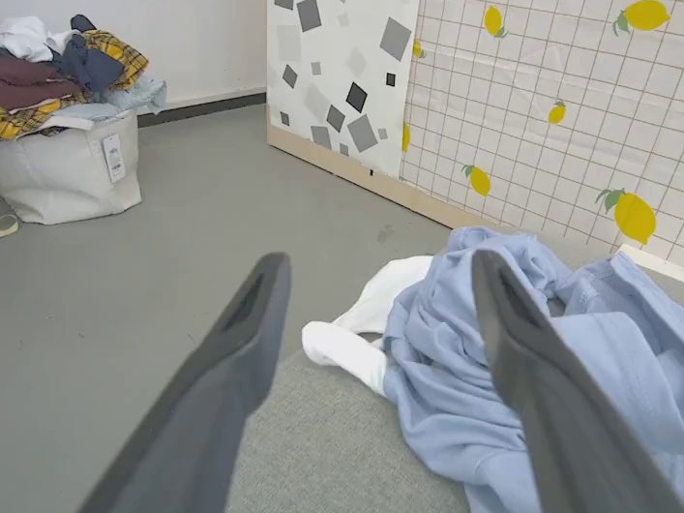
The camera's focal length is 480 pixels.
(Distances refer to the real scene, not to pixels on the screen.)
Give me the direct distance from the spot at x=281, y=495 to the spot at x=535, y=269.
Roughly 0.23m in a straight line.
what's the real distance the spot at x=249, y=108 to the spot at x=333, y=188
The distance is about 0.83m.
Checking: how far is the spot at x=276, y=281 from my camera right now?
The depth is 0.10m.
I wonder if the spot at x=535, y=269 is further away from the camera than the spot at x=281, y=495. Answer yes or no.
Yes.
